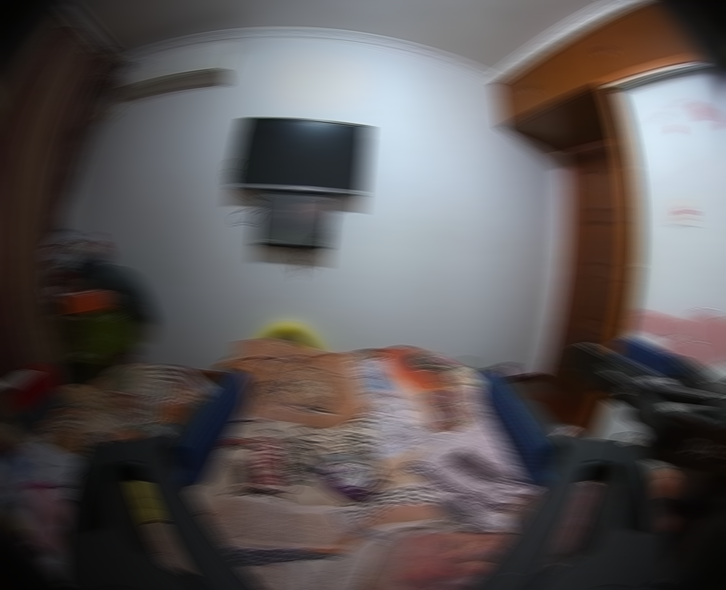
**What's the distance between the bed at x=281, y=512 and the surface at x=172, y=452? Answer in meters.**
About 0.36 meters

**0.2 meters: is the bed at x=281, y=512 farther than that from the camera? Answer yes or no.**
Yes

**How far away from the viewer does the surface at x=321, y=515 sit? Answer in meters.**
About 0.31 meters

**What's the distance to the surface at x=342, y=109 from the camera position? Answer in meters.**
About 1.45 meters

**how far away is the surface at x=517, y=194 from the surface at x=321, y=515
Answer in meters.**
About 2.19 meters

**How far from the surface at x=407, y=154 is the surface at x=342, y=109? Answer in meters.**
About 0.50 meters

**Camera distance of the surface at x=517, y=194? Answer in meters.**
About 1.78 meters

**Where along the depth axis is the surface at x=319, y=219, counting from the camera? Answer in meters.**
About 1.46 meters

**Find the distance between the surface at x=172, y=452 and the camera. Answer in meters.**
About 0.06 meters

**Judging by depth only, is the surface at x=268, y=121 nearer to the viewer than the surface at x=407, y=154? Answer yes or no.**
Yes

